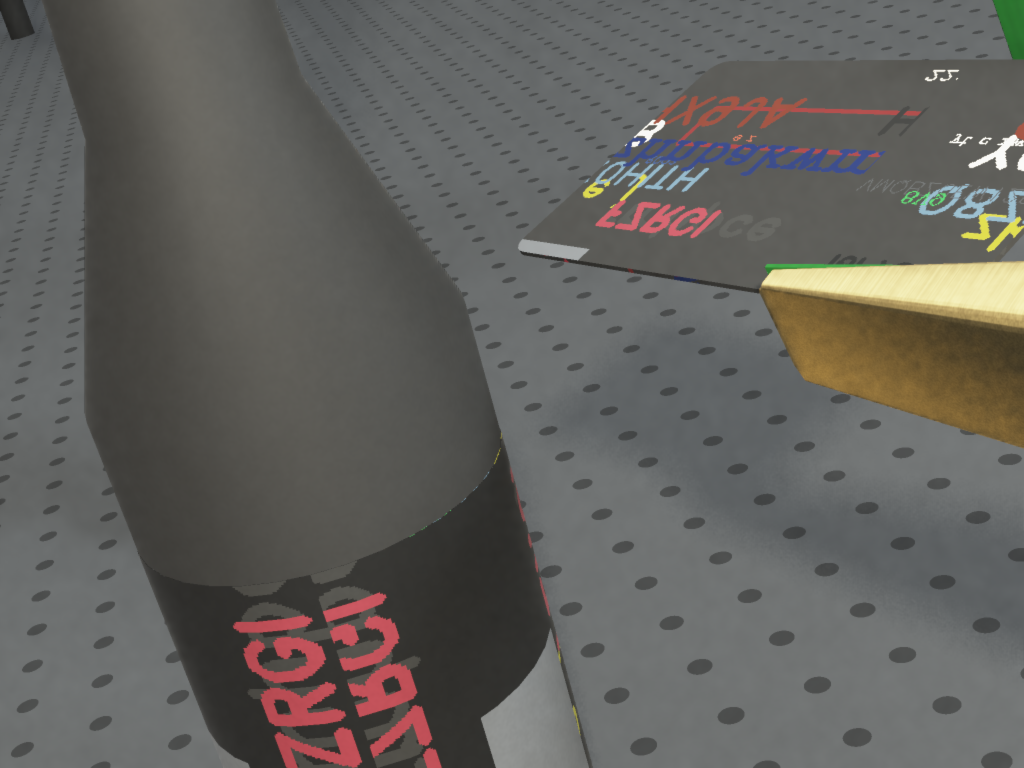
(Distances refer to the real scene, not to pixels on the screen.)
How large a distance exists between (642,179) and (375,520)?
0.237 feet

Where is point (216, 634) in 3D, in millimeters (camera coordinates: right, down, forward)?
(-44, 37, 224)

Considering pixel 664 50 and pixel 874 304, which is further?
pixel 664 50

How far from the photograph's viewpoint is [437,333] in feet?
0.719

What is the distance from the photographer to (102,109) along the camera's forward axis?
0.205 meters

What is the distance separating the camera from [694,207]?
0.751 feet

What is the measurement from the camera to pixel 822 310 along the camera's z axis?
7.14 inches

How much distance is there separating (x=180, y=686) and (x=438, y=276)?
22.8cm

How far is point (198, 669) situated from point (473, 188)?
0.561 metres

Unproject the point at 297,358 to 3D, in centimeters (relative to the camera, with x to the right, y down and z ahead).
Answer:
(-2.9, -0.3, 20.6)

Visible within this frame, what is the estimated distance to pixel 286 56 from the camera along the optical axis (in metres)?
0.212

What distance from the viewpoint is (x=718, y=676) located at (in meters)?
0.362

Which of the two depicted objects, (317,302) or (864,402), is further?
(864,402)

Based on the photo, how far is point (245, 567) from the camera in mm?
216

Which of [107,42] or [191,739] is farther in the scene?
[191,739]

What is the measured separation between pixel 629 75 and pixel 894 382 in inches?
29.61

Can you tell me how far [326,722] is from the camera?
0.226m

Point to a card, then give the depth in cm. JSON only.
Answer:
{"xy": [807, 173], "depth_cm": 22.1}
